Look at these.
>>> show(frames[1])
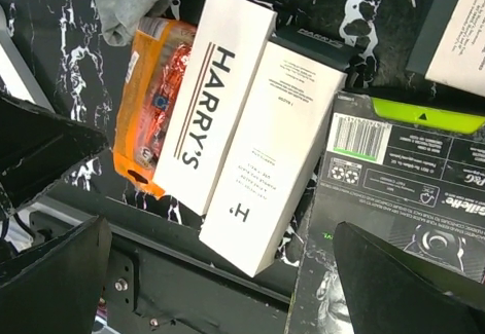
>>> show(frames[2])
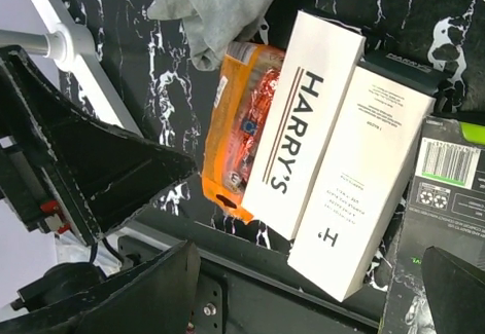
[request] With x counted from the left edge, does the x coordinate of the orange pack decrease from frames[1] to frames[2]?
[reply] no
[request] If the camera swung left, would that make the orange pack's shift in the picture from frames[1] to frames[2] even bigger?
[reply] yes
